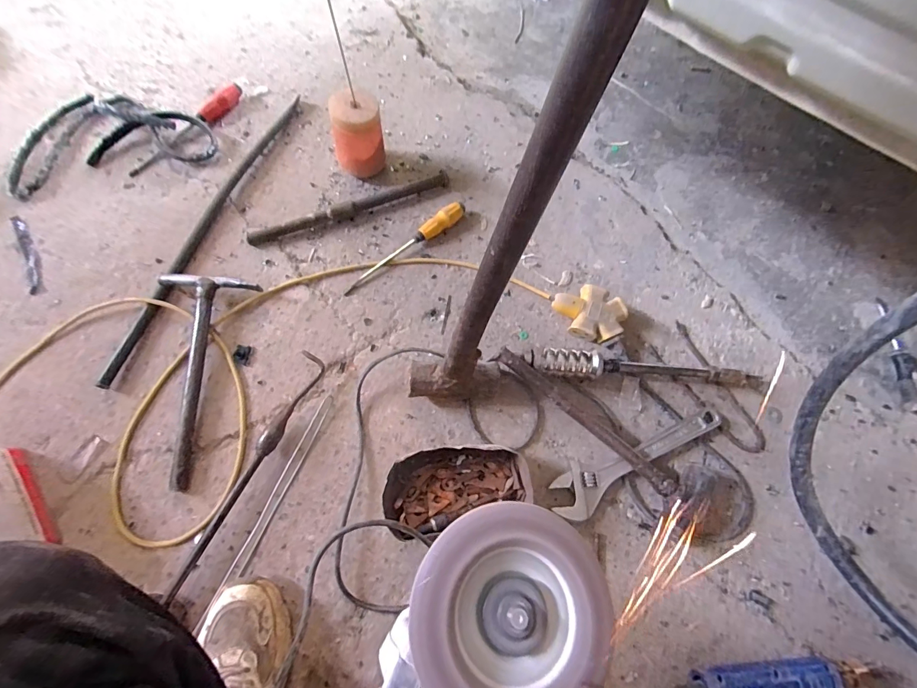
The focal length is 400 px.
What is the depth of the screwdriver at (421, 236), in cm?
69.0
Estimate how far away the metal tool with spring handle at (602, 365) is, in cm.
62.6
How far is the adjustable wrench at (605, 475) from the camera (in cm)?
58.9
